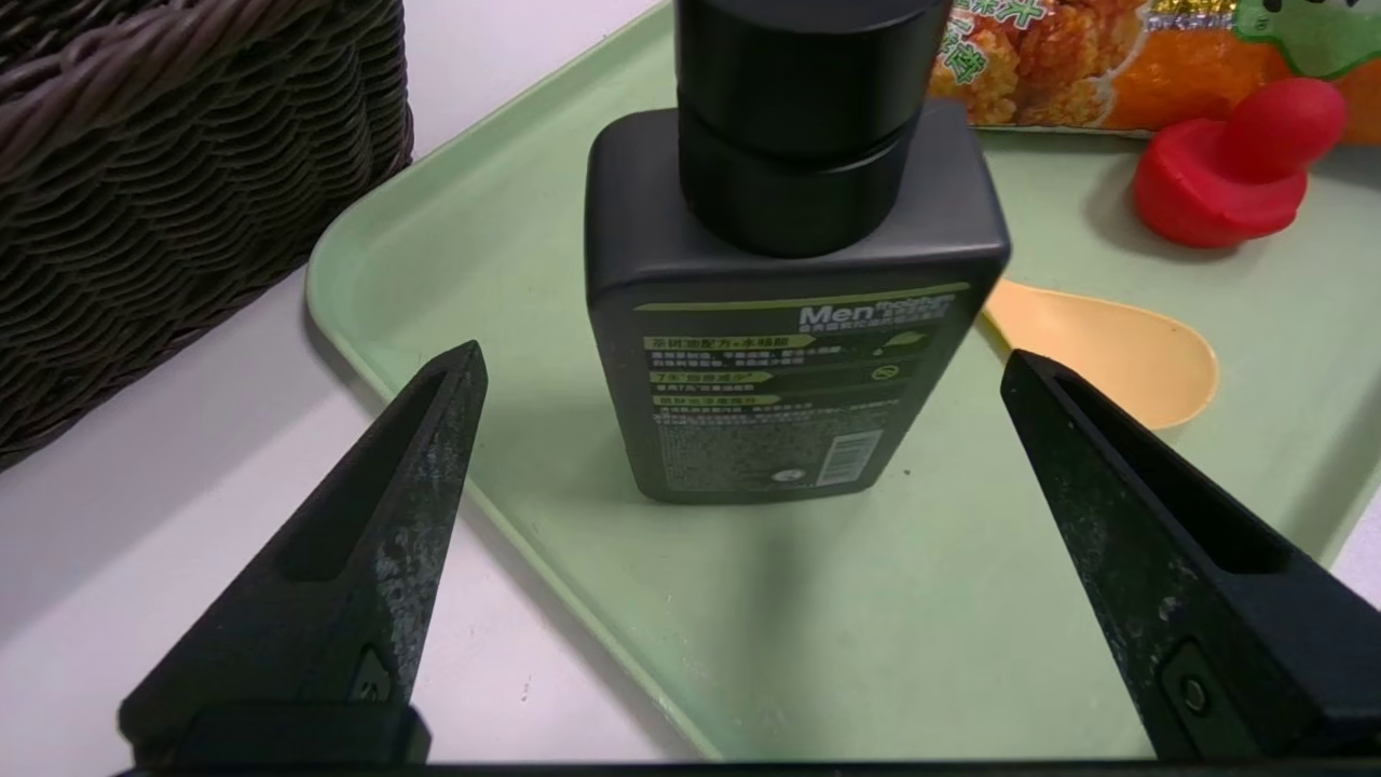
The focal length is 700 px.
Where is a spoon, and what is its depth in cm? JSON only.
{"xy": [1138, 354], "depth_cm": 19.6}
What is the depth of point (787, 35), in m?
0.069
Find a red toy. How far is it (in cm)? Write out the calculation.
Position in the image: (1220, 185)
Opposite edges: (1226, 121), (1273, 232)
Span in pixels = sqrt((1273 - 1226)**2 + (232 - 121)**2) = 121 px
Real span ~ 3.6 cm
Depth = focal length * real span / span in pixels = 700 * 3.6 / 121 = 20.8 cm
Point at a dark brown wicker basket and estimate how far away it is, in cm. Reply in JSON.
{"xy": [208, 122], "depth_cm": 15.8}
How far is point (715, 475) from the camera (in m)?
0.163
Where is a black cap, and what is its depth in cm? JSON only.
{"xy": [803, 71], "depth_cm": 7.2}
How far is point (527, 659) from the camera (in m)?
0.172
